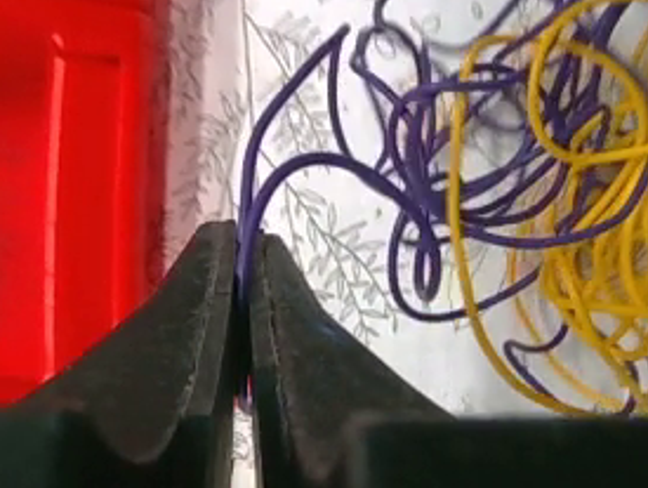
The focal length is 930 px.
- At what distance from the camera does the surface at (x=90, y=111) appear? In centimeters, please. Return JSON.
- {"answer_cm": 24.8}
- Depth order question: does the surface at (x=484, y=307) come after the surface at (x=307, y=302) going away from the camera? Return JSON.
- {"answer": true}
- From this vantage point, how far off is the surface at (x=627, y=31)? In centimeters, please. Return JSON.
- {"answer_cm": 23.7}
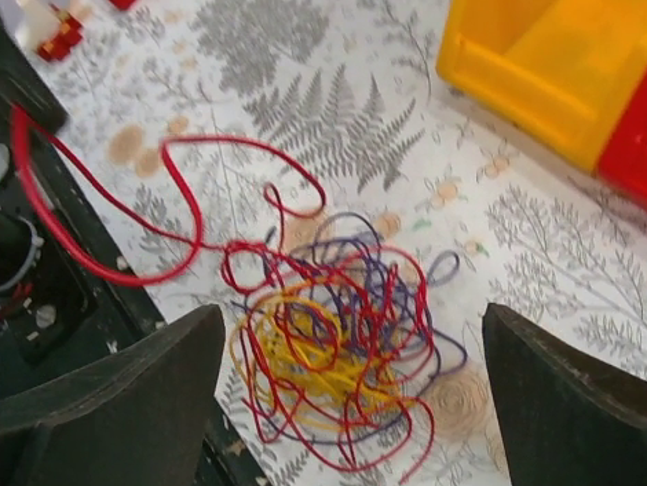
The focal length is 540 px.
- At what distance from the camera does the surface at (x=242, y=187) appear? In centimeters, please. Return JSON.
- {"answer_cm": 40.6}
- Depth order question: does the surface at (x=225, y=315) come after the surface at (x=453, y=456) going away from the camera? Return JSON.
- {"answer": true}
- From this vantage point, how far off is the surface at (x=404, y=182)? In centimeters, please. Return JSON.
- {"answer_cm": 35.0}
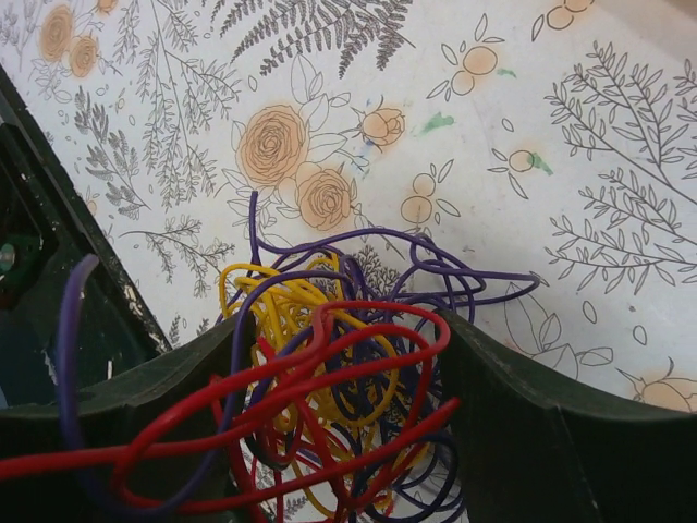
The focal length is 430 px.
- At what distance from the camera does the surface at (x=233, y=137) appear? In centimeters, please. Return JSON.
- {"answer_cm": 21.4}
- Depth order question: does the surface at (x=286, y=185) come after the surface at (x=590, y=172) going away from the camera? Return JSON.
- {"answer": true}
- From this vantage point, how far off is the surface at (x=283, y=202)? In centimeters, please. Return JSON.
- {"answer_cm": 19.8}
